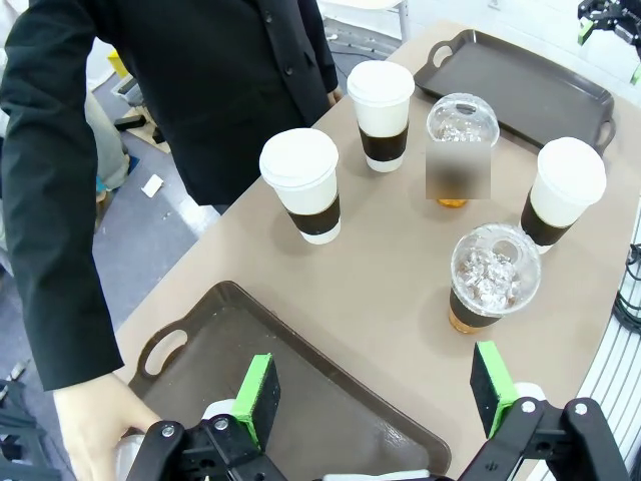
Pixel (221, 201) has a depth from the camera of 723 millimetres.
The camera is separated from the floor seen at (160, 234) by 1777 millimetres.
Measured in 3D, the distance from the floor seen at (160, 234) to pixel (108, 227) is 424 millimetres.
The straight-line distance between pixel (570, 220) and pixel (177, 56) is 565 millimetres.
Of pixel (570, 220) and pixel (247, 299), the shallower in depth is pixel (570, 220).
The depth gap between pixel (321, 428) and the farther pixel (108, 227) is 1472 millimetres.
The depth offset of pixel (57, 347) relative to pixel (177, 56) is -211 millimetres.
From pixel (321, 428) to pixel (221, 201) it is 488 millimetres.
